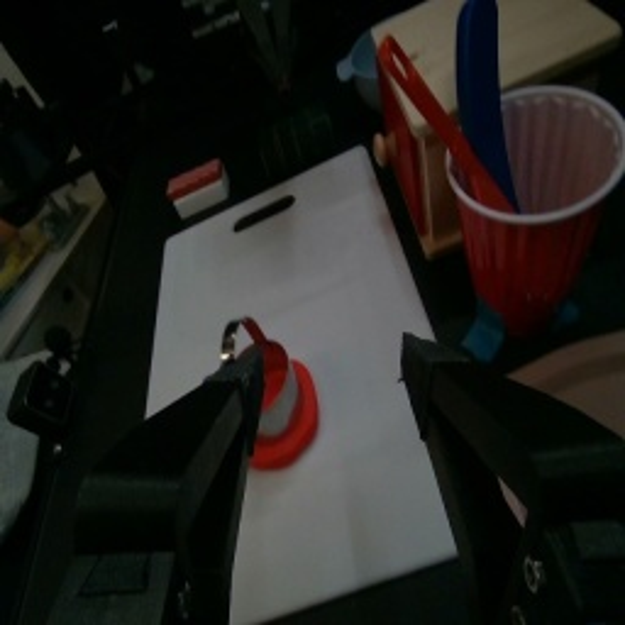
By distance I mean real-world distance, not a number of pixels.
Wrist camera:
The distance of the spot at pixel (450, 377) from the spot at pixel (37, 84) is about 90 centimetres.
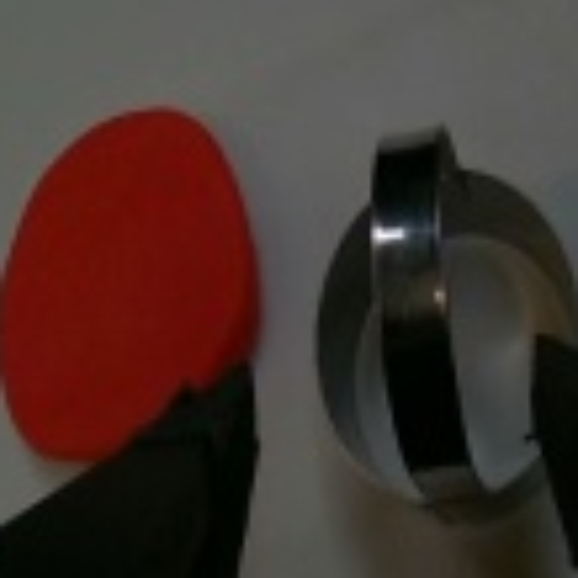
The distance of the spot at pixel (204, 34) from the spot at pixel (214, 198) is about 5 centimetres.
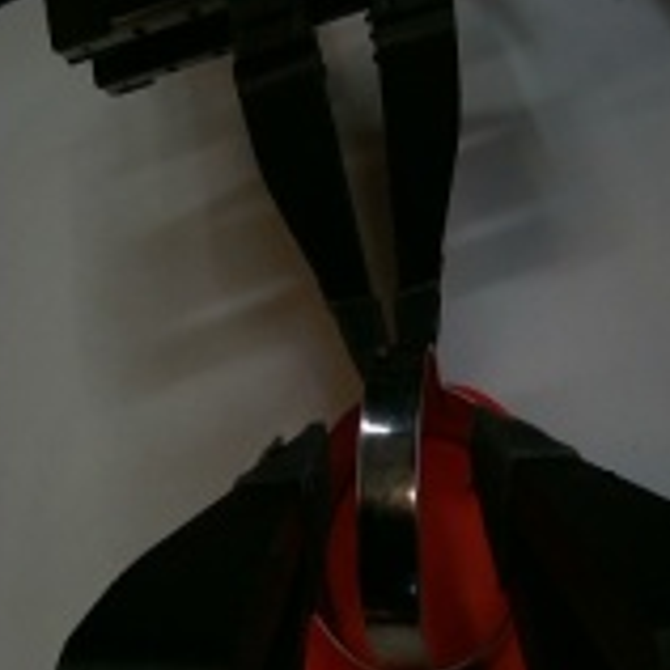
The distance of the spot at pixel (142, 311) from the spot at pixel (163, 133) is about 6 centimetres.
